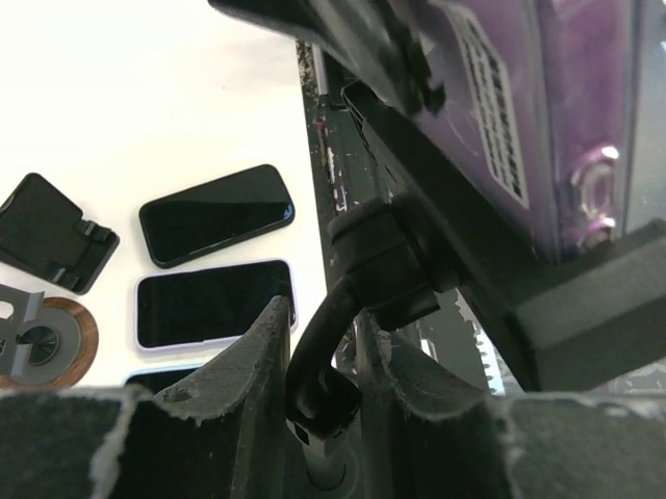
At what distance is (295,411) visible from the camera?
4.56 inches

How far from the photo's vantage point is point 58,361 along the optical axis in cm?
39.3

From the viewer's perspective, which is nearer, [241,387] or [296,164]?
[241,387]

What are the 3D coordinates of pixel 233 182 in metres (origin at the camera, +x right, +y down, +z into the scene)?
(-0.105, -0.071, 0.475)

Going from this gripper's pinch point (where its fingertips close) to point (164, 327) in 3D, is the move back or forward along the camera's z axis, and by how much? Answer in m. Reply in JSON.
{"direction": "forward", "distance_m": 0.262}

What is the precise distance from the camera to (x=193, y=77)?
54.2 centimetres

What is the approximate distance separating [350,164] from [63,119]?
13.10 inches

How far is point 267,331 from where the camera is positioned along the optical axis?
0.359 feet

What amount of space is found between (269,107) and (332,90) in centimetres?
8.0

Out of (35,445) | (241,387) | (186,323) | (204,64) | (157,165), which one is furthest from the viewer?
(204,64)

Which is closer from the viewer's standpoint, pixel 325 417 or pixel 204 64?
pixel 325 417

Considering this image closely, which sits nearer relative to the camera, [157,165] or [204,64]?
[157,165]

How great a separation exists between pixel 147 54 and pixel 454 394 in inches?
23.80

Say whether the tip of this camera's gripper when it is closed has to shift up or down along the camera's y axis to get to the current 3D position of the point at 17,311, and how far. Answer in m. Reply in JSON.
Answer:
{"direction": "down", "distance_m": 0.030}

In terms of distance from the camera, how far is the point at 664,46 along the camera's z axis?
0.595 metres

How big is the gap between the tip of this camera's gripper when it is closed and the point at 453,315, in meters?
0.310

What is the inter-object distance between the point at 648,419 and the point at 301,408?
0.092m

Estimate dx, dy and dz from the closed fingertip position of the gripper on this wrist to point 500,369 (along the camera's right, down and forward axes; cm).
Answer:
(15.6, 9.1, 26.4)

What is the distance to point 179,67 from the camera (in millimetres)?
548

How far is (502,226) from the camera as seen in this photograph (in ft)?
0.361

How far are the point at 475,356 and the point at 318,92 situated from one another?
350 mm

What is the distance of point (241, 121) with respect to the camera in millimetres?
518

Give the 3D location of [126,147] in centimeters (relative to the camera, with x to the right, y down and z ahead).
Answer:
(-23.0, -11.4, 49.8)

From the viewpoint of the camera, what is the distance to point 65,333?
404mm

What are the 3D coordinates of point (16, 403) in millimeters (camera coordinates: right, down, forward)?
(-24, 12, 34)

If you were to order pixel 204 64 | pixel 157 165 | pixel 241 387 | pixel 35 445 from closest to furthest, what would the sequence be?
pixel 35 445
pixel 241 387
pixel 157 165
pixel 204 64

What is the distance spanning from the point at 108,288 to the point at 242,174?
0.577ft
